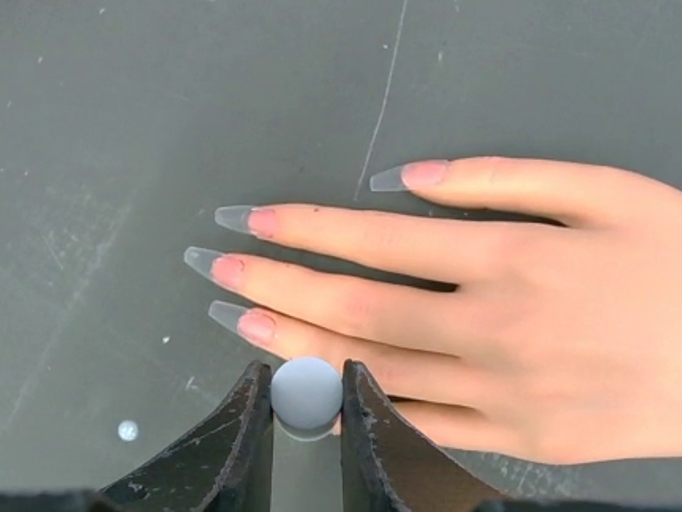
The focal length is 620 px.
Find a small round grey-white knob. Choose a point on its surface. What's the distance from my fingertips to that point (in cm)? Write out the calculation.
Where the fingertips would meet: pixel (311, 375), depth ~ 14.9 cm
Small round grey-white knob: pixel (307, 392), depth ~ 12.7 cm
Ahead = object depth - fingertip depth = 12.7 - 14.9 = -2.2 cm
Right of the fingertips ~ 0.0 cm
Down from the fingertips ~ 0.1 cm
Straight-line distance = sqrt(ahead**2 + right**2 + down**2) = sqrt((-2.2)**2 + 0.0**2 + 0.1**2) = 2.2 cm
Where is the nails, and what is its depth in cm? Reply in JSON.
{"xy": [228, 320], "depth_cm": 20.0}
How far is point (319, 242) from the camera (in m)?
0.19
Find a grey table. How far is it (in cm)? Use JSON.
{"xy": [57, 97], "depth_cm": 21.5}
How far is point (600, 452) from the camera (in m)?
0.17
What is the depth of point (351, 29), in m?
0.21
